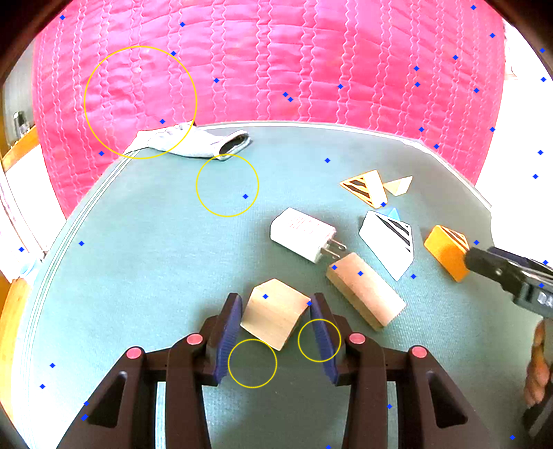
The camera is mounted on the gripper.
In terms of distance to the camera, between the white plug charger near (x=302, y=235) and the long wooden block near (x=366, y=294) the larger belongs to the white plug charger.
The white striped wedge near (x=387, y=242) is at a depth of 157 mm.
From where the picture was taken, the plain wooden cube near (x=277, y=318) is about 110 mm away.
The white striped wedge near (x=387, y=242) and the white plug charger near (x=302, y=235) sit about 70 mm from each other.
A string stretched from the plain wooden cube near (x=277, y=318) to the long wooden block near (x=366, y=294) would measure 66 mm.
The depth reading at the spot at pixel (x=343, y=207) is 220 mm.
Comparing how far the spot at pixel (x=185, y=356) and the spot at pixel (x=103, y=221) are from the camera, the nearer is the spot at pixel (x=185, y=356).
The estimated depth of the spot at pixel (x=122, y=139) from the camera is 385 mm.
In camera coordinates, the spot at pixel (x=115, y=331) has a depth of 112 mm.
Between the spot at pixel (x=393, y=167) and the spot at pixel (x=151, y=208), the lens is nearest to the spot at pixel (x=151, y=208).
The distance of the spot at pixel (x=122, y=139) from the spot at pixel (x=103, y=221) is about 356 mm.
